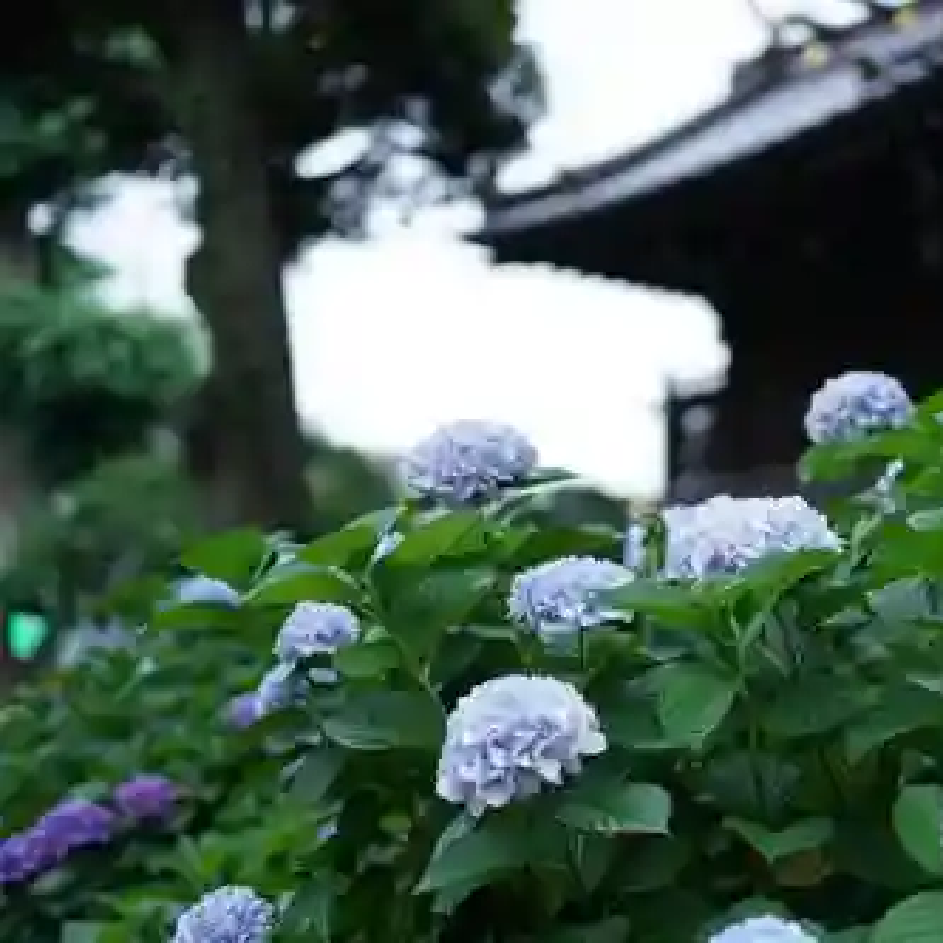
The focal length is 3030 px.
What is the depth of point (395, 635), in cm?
287.4
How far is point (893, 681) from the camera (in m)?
2.826
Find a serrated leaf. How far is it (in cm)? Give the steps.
Position in the image: (618, 808)
Edge pixels: (556, 811), (672, 808)
Span in pixels = sqrt((672 - 556)^2 + (811 - 808)^2) = 116 px
Physical span ≈ 10.3 cm
Distance = focal length * physical span / span in pixels = 3030 * 10.3 / 116 = 269.0 cm
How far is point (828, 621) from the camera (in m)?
2.873
